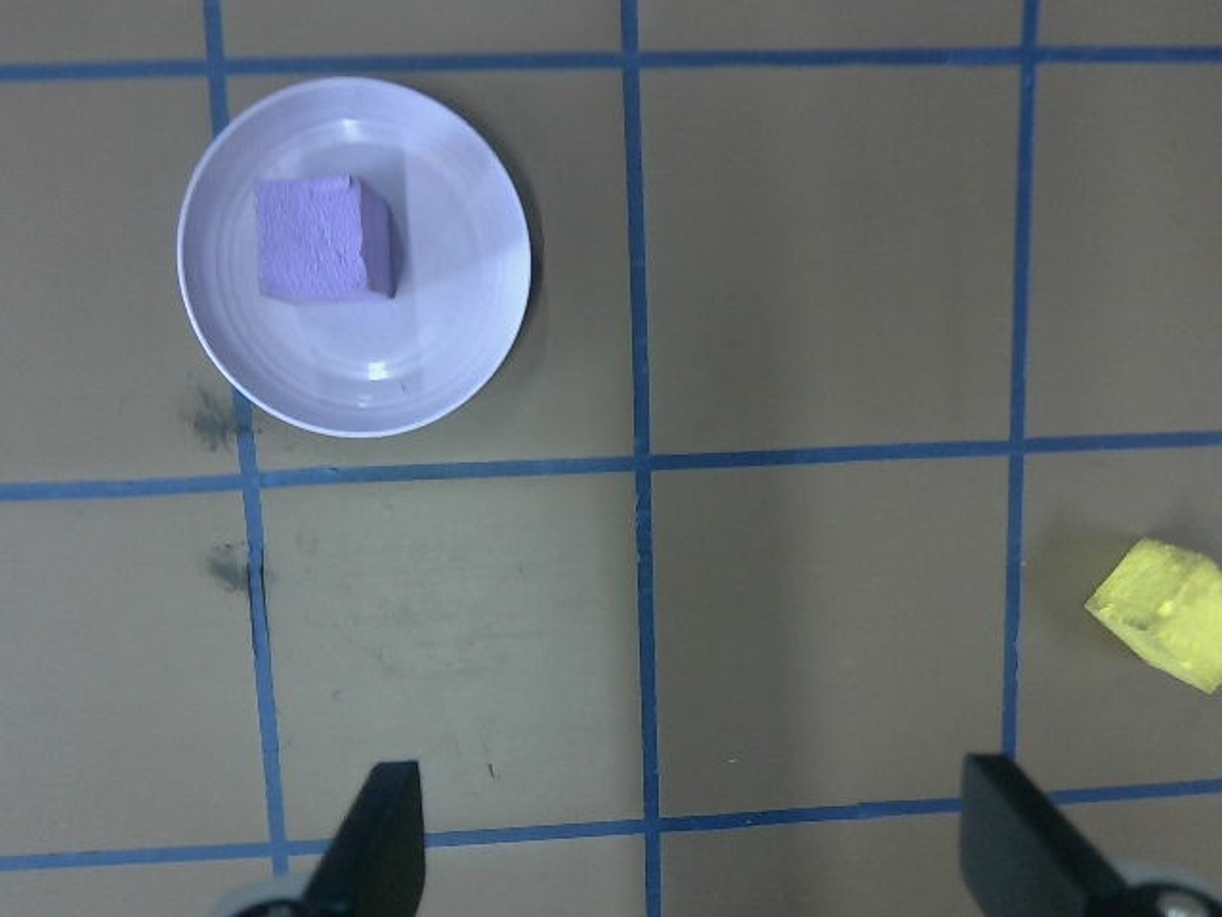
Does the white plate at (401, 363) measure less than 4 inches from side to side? Nope
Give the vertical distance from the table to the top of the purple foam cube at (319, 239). 2.6 inches
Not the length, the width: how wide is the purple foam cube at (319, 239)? 2.8 inches
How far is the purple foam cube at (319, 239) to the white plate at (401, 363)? 3.7 inches
